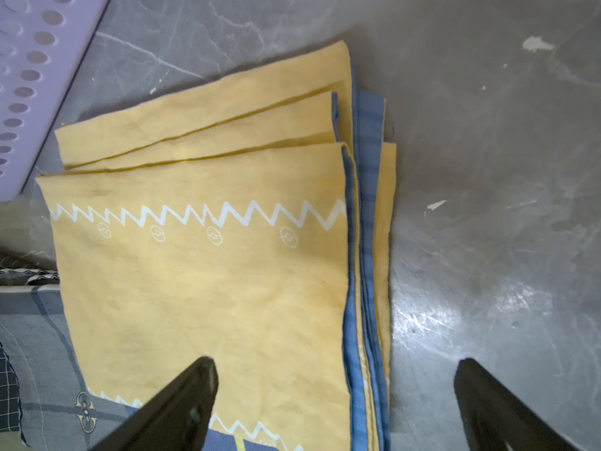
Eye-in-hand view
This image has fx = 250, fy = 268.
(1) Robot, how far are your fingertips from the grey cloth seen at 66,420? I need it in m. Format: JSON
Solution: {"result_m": 0.380}
